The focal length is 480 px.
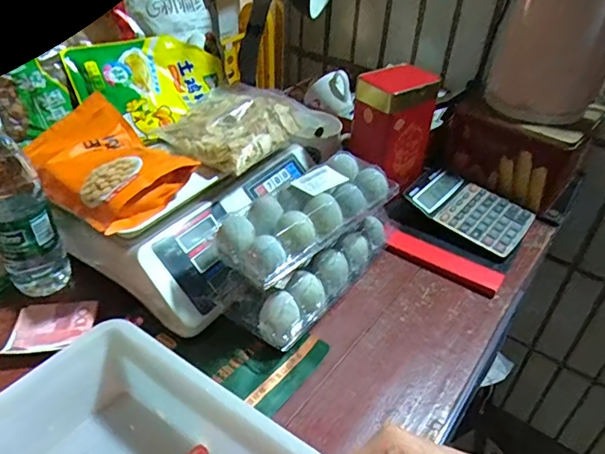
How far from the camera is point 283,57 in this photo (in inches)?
44.06

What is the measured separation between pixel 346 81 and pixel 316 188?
0.440m

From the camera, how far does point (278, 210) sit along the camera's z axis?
1.799 feet

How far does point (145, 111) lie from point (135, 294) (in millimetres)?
267

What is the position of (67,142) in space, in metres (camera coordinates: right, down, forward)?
(-0.309, -0.111, 0.637)

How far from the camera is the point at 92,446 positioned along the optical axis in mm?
446

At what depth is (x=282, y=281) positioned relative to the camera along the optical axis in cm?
51.9

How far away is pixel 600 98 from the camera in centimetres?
80.3

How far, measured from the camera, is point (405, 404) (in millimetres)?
495

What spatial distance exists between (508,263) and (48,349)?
57.0cm

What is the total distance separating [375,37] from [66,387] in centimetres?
92.8

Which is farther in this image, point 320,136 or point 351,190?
point 320,136

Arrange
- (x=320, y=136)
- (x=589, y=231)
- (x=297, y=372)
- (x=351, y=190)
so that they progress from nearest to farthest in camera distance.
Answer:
(x=297, y=372), (x=351, y=190), (x=320, y=136), (x=589, y=231)

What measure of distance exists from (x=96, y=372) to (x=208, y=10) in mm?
581

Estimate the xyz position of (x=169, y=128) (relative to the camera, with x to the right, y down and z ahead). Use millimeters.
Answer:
(-188, -138, 681)

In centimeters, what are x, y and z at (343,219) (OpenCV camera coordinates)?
(4.8, -0.8, 55.7)

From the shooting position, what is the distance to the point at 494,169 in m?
0.810

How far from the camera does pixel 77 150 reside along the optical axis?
60.9 centimetres

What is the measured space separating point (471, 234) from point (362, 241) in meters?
0.177

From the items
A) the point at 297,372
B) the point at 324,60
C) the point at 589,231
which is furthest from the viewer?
the point at 324,60

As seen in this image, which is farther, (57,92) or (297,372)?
(57,92)

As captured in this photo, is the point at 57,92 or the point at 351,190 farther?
the point at 57,92

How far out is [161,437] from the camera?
0.453 metres
